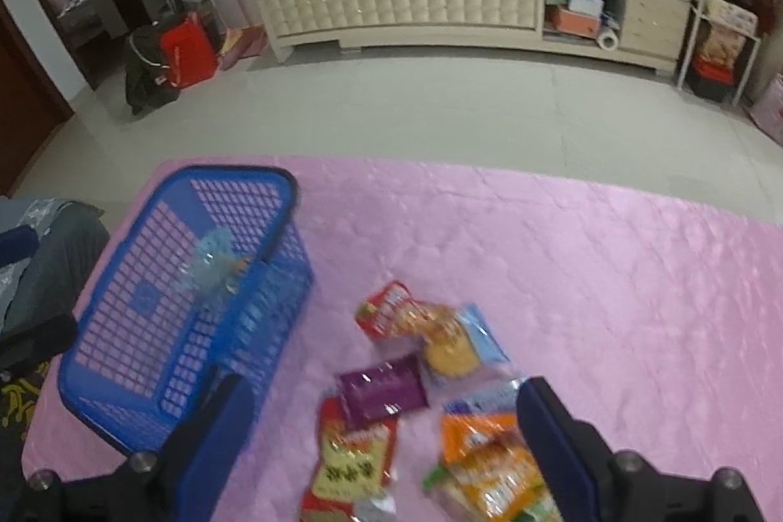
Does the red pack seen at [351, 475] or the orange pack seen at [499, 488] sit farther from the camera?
The red pack, it's more distant.

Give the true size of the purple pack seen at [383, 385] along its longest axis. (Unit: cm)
7.8 centimetres end to end.

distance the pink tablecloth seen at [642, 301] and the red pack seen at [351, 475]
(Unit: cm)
Around 31.7 centimetres.

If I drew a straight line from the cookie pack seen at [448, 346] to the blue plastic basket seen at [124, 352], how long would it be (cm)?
Just about 31.5 centimetres.

